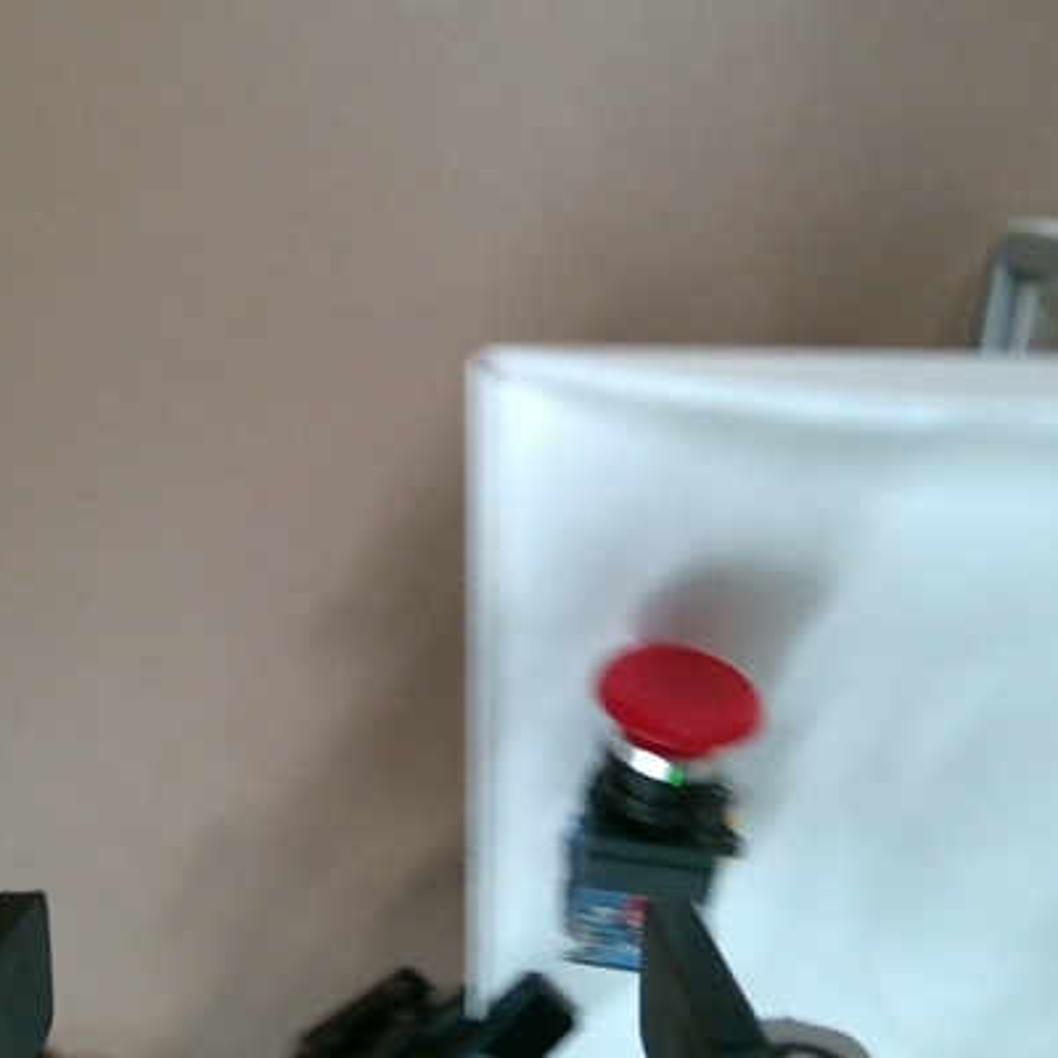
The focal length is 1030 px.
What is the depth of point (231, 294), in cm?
38.6
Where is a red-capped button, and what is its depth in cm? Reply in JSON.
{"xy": [675, 702], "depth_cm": 23.7}
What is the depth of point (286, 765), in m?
0.471
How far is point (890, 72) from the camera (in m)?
0.323
